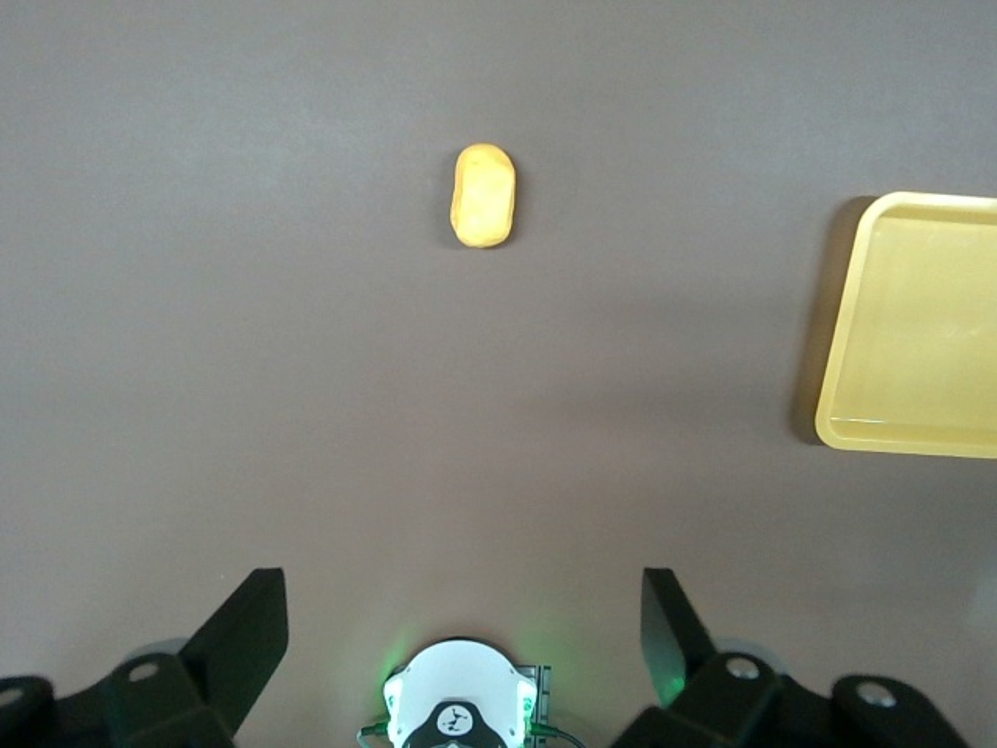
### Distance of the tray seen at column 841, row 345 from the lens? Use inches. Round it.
roughly 24in

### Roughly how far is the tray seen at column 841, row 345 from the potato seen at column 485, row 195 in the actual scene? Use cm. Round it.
roughly 39cm

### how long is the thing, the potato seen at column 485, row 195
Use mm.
roughly 93mm

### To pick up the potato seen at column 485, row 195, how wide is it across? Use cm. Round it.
roughly 6cm

